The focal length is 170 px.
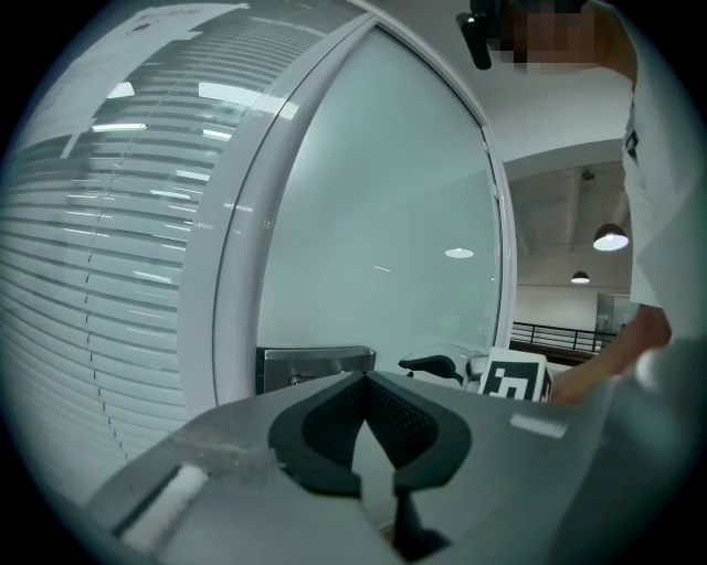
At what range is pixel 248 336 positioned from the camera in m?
0.142

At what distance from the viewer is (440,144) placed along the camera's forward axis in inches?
14.43

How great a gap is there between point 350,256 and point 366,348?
0.460ft

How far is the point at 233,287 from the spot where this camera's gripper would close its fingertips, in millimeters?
124

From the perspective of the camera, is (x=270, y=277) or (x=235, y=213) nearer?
(x=235, y=213)

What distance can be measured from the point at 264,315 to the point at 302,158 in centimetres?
20.8

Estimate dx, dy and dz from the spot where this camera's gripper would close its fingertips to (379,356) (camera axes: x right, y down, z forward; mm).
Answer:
(32, 72, 163)

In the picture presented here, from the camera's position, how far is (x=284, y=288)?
18.8cm

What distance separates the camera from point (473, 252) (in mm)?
448

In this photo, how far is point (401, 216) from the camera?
0.286m

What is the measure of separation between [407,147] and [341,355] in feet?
1.398

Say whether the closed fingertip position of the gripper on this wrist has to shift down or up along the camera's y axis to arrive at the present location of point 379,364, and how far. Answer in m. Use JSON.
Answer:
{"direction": "down", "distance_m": 0.087}

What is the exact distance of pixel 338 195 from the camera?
8.66 inches

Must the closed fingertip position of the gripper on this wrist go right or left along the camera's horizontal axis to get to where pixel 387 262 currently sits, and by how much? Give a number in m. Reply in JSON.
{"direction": "right", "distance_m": 0.043}

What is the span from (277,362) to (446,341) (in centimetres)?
38.8

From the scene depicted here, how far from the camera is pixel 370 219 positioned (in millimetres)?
251

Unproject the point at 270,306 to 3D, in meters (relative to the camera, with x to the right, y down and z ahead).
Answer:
(-0.100, 0.025, 0.179)

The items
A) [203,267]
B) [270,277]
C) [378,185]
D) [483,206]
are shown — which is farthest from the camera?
[483,206]

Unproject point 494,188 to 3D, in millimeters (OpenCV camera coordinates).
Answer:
(646, -454, 581)

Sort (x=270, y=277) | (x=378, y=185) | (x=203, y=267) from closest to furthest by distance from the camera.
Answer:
(x=203, y=267), (x=270, y=277), (x=378, y=185)

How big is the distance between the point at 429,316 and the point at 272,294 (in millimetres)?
305

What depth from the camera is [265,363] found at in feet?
0.540

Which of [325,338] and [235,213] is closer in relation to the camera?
[235,213]

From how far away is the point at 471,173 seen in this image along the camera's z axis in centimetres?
46.7

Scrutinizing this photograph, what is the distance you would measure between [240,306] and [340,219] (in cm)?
16.7

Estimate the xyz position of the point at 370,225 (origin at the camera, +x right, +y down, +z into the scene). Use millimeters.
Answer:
(22, -93, 251)

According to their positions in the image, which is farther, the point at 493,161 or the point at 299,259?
the point at 493,161
